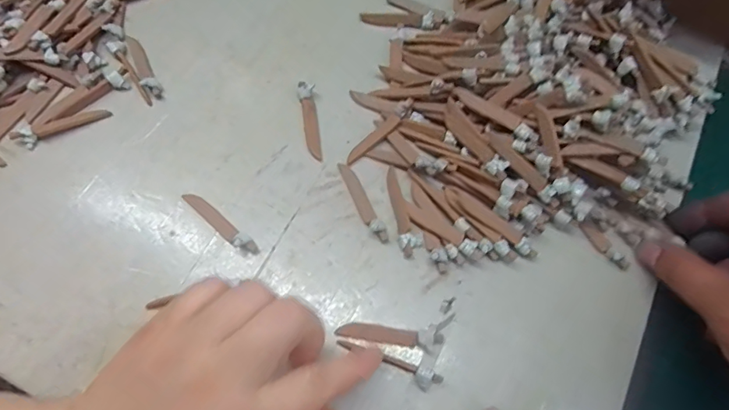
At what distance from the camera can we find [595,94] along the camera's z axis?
273mm

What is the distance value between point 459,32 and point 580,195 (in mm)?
141

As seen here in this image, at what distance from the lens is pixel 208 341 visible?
0.190 m

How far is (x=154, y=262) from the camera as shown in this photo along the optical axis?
273 millimetres

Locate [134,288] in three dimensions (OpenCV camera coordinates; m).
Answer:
(-0.133, 0.048, 0.267)

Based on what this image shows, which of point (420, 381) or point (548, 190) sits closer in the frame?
point (420, 381)

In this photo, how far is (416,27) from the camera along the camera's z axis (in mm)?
340

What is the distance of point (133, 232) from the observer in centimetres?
27.8

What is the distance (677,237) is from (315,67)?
0.259m

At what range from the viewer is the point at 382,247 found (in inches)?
11.04

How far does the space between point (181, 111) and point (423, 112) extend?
0.163m

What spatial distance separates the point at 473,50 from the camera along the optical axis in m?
0.304

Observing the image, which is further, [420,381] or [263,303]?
[420,381]

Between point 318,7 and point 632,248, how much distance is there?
27.3cm

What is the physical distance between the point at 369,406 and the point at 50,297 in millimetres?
190

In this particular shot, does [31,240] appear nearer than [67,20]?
Yes

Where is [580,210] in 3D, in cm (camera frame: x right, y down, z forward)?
(12.8, 0.3, 27.3)

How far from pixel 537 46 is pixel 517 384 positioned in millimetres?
208

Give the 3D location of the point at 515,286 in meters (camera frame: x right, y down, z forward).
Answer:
(0.090, 0.048, 0.273)

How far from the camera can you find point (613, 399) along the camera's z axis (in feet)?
0.819

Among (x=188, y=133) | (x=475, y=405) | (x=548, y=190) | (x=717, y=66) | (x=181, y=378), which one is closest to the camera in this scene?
(x=181, y=378)

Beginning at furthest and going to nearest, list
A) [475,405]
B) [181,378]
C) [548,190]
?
[548,190]
[475,405]
[181,378]

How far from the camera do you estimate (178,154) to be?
0.299 meters
